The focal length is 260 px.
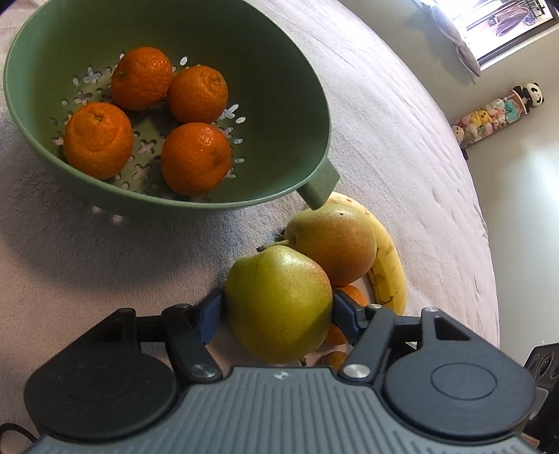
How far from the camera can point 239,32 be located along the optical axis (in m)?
0.167

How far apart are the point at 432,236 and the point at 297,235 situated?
324mm

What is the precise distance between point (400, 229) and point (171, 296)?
288 mm

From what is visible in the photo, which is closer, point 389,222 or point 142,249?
point 142,249

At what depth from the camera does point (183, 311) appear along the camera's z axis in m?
0.097

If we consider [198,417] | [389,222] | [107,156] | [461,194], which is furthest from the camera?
[461,194]

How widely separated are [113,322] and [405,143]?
54.1cm

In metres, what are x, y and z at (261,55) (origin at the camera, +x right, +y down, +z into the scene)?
(-0.016, -0.145, 0.176)

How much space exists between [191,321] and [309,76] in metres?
0.177

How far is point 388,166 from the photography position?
14.43 inches

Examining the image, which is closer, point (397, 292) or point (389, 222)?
point (397, 292)

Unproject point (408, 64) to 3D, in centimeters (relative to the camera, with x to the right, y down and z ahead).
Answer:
(106.7, -140.9, 164.4)

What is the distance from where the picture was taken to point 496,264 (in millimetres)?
1369

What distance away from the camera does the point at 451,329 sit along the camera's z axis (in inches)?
2.93

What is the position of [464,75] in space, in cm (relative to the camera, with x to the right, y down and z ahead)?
(158.8, -136.9, 151.7)

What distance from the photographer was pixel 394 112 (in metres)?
0.509

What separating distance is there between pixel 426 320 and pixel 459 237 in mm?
555

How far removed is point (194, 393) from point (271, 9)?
0.576m

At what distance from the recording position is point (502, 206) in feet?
4.820

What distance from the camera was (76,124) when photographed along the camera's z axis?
0.098m

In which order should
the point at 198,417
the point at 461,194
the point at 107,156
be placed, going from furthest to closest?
the point at 461,194, the point at 107,156, the point at 198,417

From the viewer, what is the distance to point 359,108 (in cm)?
38.9

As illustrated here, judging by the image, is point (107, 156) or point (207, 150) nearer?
point (107, 156)
